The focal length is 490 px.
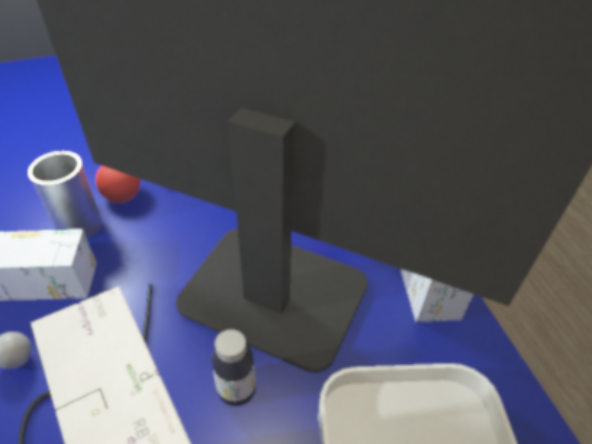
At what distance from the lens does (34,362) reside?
22.51 inches

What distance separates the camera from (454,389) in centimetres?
56.4

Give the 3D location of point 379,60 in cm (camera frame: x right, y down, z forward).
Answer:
(6.2, -12.0, 37.8)

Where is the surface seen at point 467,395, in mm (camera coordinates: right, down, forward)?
(193, 196, 559)

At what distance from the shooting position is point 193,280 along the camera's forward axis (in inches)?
25.76

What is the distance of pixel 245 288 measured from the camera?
61.5 cm

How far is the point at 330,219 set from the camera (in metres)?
0.511

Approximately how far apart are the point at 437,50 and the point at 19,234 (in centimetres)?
55.2

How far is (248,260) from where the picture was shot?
573mm

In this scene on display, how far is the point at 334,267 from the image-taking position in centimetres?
67.7

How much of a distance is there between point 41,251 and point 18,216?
0.185 meters

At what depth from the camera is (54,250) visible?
60.9cm

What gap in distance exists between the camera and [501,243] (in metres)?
0.440

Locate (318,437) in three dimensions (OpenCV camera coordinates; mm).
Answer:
(24, 232, 521)
